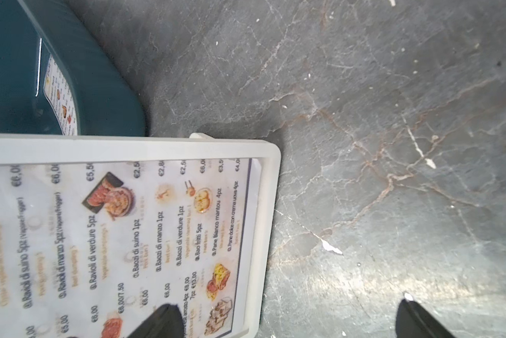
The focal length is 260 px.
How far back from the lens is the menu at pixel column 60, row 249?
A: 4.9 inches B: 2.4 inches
A
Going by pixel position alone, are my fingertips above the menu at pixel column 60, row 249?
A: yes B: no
B
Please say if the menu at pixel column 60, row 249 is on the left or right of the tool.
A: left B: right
A
